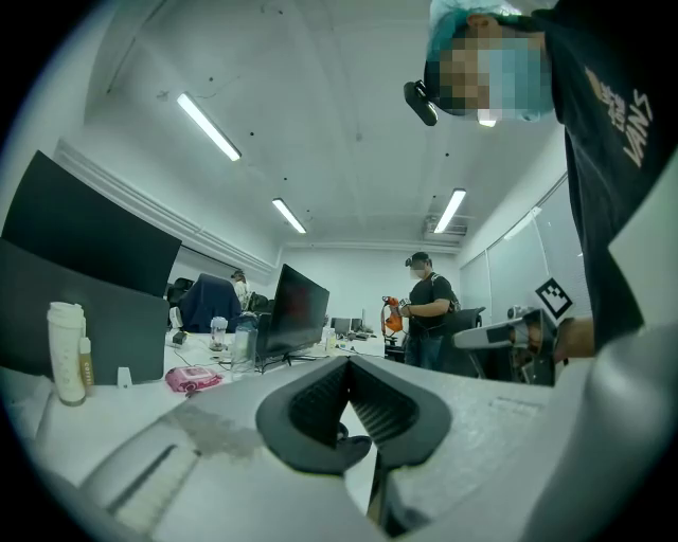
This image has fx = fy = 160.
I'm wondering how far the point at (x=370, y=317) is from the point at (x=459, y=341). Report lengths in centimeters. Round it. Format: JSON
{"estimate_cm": 342}
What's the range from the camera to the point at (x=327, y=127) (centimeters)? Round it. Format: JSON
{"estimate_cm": 186}
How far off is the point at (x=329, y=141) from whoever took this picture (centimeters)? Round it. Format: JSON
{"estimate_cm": 208}
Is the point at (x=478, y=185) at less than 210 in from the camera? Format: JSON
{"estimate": true}
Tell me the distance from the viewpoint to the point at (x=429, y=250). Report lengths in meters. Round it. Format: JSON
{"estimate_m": 3.41}
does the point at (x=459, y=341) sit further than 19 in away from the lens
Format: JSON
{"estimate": false}
